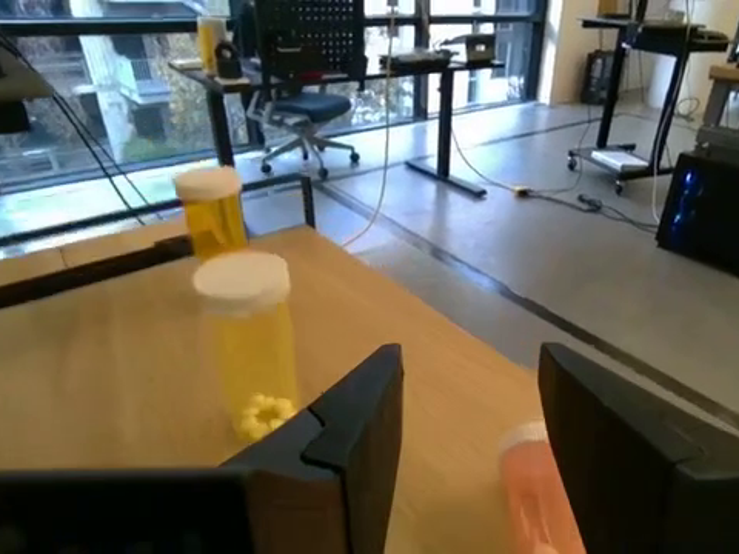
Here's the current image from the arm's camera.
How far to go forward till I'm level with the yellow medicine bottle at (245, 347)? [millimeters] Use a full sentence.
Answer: Measured along the approach axis, the fingertips are short of the yellow medicine bottle at (245, 347) by 35 millimeters.
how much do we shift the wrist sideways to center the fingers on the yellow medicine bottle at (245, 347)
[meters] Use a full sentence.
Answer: The TCP must translate sideways to align with the yellow medicine bottle at (245, 347), by 0.066 meters left.
